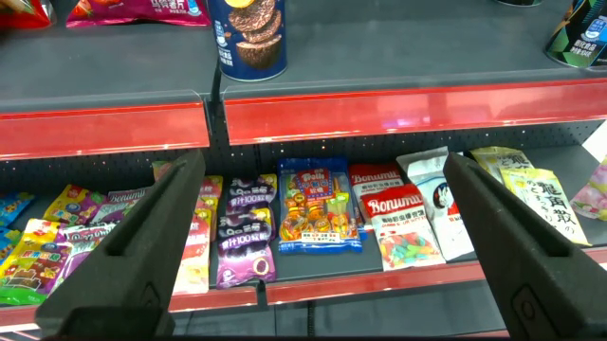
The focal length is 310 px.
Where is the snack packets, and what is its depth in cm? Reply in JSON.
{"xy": [313, 205], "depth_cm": 65.7}
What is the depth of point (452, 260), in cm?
61.3
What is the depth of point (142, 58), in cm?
32.4
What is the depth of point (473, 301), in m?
0.80
